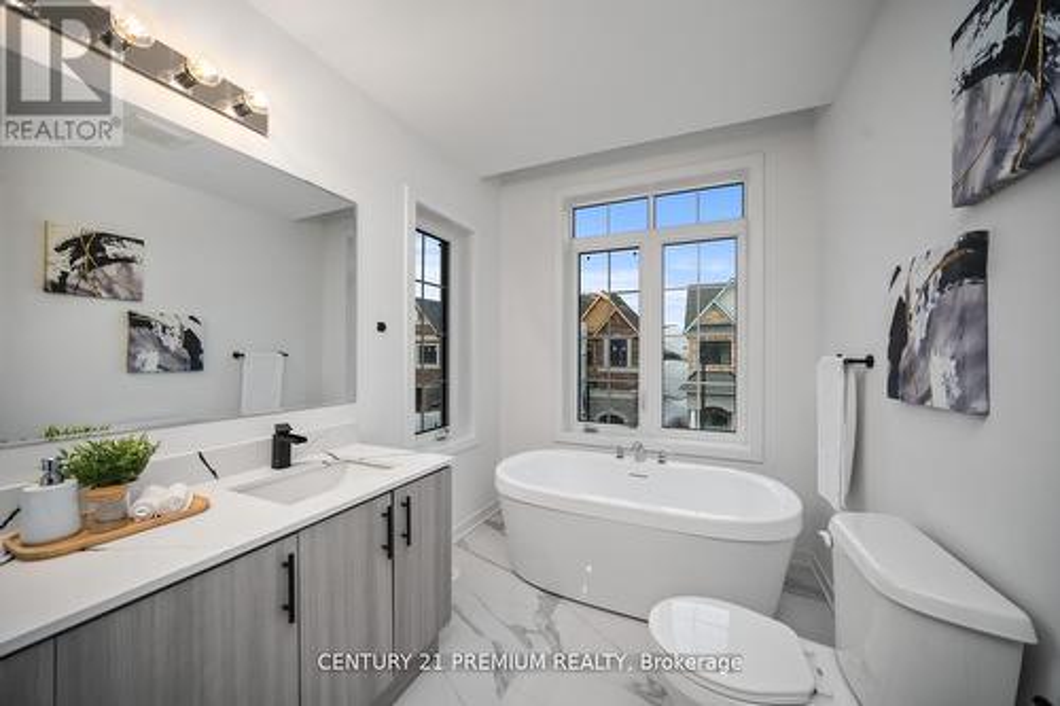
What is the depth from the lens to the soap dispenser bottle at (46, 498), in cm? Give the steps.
Edges: (49, 457), (49, 543)
Physical size parallel to the image plane: about 19.7 cm
Size in the image = 543 - 457 = 86 px
Focal length: about 390 px
Depth = focal length * physical size / size in the image = 390 * 19.7 / 86 = 89.3 cm
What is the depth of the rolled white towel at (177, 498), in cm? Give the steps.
Edges: (178, 483), (178, 512)
Physical size parallel to the image plane: about 8.1 cm
Size in the image = 512 - 483 = 29 px
Depth = focal length * physical size / size in the image = 390 * 8.1 / 29 = 108.9 cm
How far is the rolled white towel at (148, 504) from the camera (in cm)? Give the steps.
Edges: (132, 503), (164, 503)
Physical size parallel to the image plane: about 8.7 cm
Size in the image = 164 - 132 = 32 px
Depth = focal length * physical size / size in the image = 390 * 8.7 / 32 = 106.0 cm
